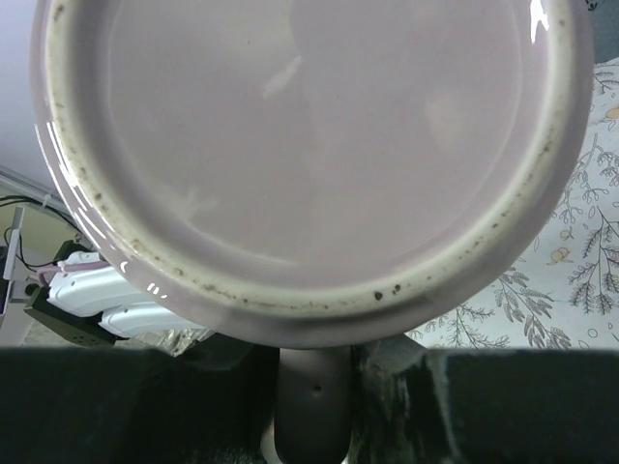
<question>Estimate the distance from the camera to point column 394, row 100.</question>
<answer>68 millimetres</answer>
<question>Does the gap between the lens and point column 357, row 135 exceed 30 millimetres? (yes/no)</question>
<answer>yes</answer>
<question>Depth to point column 216, row 351, please.</question>
<answer>76 millimetres</answer>
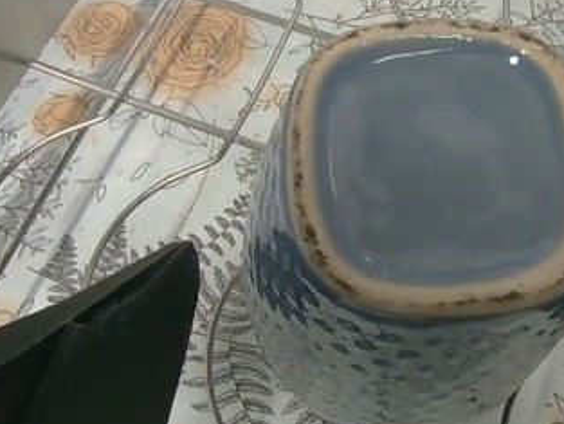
<question>Estimate the distance from the camera to point column 67, row 307.</question>
<answer>113 millimetres</answer>
<question>Does the gap between the lens and point column 139, row 186 exceed 600 millimetres? (yes/no)</question>
<answer>no</answer>
<question>Depth to point column 81, row 323, please.</question>
<answer>105 millimetres</answer>
